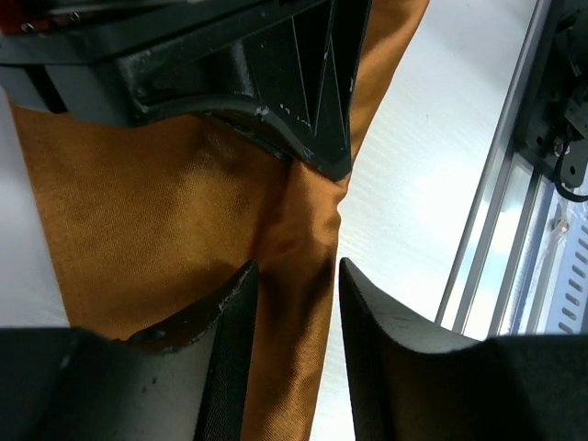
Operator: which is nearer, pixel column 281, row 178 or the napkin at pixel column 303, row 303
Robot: napkin at pixel column 303, row 303
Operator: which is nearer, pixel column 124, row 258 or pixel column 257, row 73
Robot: pixel column 257, row 73
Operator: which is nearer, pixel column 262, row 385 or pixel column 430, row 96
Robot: pixel column 262, row 385
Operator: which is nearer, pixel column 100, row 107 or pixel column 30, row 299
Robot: pixel column 100, row 107
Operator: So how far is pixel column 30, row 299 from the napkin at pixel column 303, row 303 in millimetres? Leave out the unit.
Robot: 101
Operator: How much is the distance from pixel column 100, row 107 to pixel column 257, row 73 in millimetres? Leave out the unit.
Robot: 42
